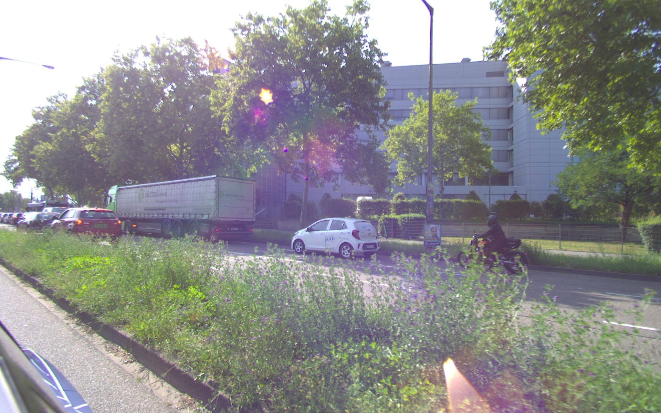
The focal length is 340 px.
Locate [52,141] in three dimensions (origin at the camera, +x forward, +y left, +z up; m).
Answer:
(43.03, 34.17, 7.77)

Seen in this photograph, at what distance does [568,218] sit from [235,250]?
28679 mm

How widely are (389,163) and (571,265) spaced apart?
30.3 ft

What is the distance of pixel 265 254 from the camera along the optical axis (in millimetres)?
13414

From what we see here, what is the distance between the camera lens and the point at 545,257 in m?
10.6

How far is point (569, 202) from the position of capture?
2623 centimetres

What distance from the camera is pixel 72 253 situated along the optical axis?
28.4 ft

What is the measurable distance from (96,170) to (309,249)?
33313 millimetres

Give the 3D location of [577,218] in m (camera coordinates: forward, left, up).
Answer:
(29.07, -21.37, -1.08)

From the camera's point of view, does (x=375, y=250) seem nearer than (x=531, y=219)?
Yes

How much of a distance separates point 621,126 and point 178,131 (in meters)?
24.8

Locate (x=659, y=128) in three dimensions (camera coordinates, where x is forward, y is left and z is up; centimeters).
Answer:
(1439, -1399, 312)

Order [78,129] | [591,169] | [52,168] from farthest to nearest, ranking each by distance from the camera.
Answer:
[78,129] > [52,168] > [591,169]

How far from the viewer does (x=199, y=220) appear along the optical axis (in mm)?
18290

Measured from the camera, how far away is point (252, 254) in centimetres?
1324

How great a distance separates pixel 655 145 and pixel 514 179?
48.1 m

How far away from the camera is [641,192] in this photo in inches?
871

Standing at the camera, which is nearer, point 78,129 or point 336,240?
point 336,240

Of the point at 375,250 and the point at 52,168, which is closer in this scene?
the point at 375,250

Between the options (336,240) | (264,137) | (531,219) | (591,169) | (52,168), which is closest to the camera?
(336,240)

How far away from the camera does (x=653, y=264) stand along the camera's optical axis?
10112mm

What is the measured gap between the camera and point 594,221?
28.5m

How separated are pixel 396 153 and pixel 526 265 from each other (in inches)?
1091
